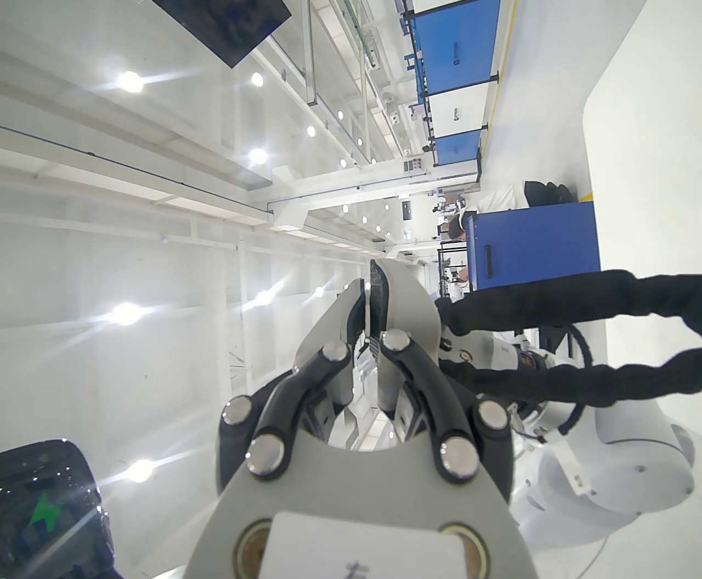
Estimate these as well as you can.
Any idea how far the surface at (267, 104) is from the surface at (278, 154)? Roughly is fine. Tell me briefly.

Roughly 1.0 metres.

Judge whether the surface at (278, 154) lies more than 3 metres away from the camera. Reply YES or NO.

YES

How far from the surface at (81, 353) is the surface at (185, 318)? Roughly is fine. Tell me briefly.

Around 1.5 metres.

